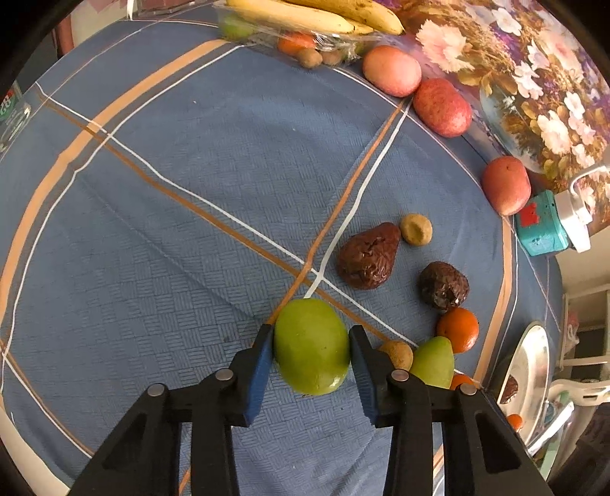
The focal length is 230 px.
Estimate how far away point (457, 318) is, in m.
0.141
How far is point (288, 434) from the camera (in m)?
0.115
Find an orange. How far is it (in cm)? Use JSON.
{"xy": [458, 324], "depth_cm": 13.8}
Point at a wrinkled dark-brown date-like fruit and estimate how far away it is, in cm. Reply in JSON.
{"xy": [365, 260], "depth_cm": 12.4}
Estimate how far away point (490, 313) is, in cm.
18.1
